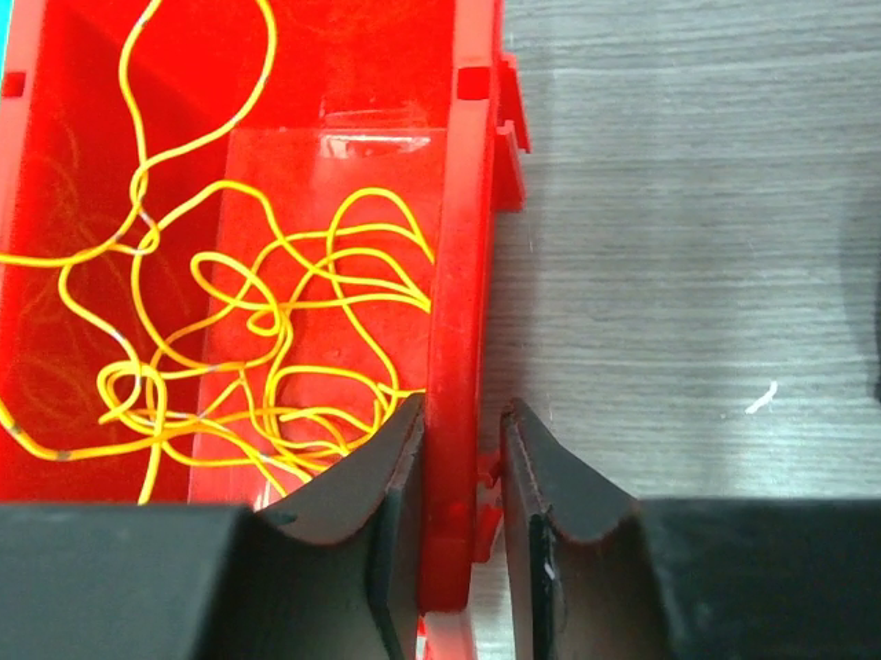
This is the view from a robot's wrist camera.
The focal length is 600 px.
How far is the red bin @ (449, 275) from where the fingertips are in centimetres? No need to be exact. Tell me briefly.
4 centimeters, roughly.
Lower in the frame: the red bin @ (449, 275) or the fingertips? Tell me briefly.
The fingertips are lower in the frame.
